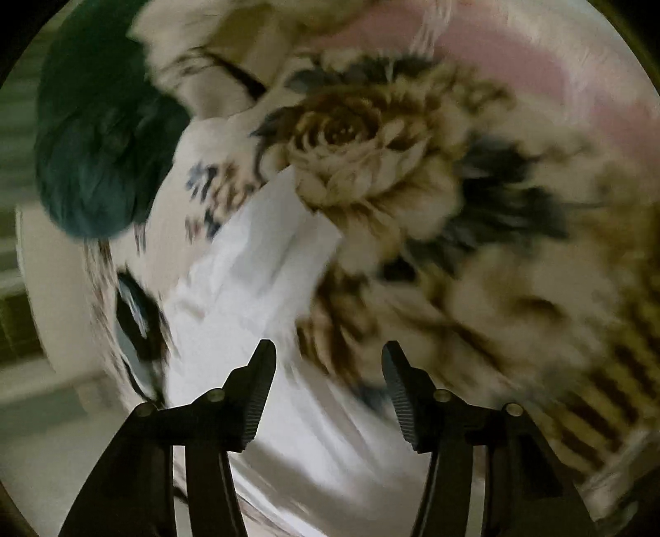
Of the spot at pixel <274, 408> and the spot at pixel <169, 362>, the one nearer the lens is the spot at pixel <274, 408>.
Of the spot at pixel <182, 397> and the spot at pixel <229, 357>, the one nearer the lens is the spot at pixel <229, 357>.
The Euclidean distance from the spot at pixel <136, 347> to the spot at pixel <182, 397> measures 5 inches.
